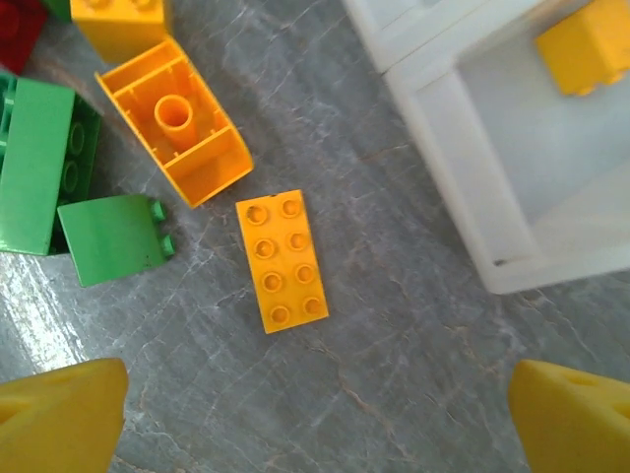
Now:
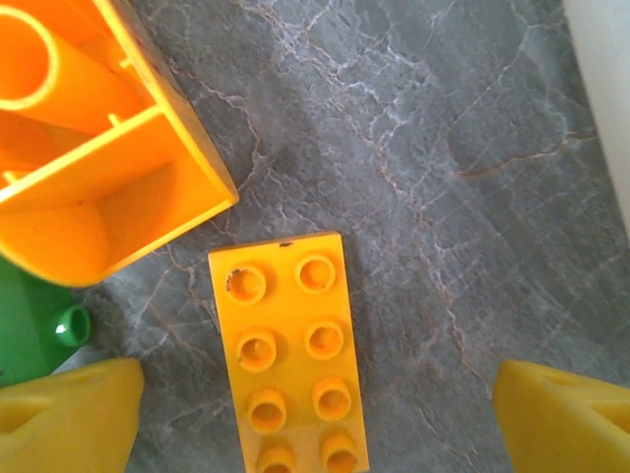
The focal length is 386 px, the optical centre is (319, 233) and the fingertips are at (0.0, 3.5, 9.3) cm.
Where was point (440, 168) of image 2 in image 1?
[348, 157]
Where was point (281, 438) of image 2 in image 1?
[280, 295]
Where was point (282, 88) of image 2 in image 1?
[264, 122]
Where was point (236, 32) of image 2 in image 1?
[239, 96]
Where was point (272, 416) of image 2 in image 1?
[274, 282]
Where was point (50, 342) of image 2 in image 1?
[162, 250]
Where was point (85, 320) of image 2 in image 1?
[173, 244]
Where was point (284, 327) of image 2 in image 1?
[276, 236]
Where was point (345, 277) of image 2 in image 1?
[304, 209]
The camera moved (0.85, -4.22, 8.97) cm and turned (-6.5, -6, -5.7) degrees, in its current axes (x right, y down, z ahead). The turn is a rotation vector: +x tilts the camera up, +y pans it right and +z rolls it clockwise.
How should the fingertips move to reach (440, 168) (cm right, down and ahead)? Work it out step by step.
Same point in image 1: (348, 157)
Lens distortion: small
With the camera's turn undone = (348, 157) rotated by (6.5, 6, 5.7) degrees = (401, 114)
Parallax in y = 114 - 168 = -54 px
Pixels from centre = 114 - 233 = -119 px
Depth = (focal length · move down - pixels from centre · move ahead) / parallax = (386 · (-4.22) - (-119) · 8.97) / (-54) = (-1628.92 - (-1067.43)) / (-54) = -561.49 / (-54) = 10.4 cm
Right of the camera = (x - centre x) · depth / focal length = (440 - 319) · 10.4 / 386 = 3.3 cm
Down from the camera = (y - centre y) · depth / focal length = (168 - 233) · 10.4 / 386 = -1.8 cm
From the fingertips = (right, down, depth) - fingertips = (3.3, -1.8, 10.4) - (0.0, 3.5, 9.3) = (3.3, -5.3, 1.1) cm
Is that point where the fingertips would close? no
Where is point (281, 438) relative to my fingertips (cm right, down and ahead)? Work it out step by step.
Same point in image 1: (280, 295)
Lens distortion: small
With the camera's turn undone = (280, 295) rotated by (6.5, 6, 5.7) degrees = (317, 248)
Parallax in y = 248 - 438 = -190 px
Pixels from centre = 248 - 233 = 15 px
Depth = (focal length · move down - pixels from centre · move ahead) / parallax = (386 · (-4.22) - 15 · 8.97) / (-190) = (-1628.92 - 134.55) / (-190) = -1763.47 / (-190) = 9.3 cm
Right of the camera = (x - centre x) · depth / focal length = (281 - 319) · 9.3 / 386 = -0.9 cm
Down from the camera = (y - centre y) · depth / focal length = (438 - 233) · 9.3 / 386 = 4.9 cm
From the fingertips = (right, down, depth) - fingertips = (-0.9, 4.9, 9.3) - (0.0, 3.5, 9.3) = (-0.9, 1.4, 0.0) cm
Is that point where the fingertips would close? maybe
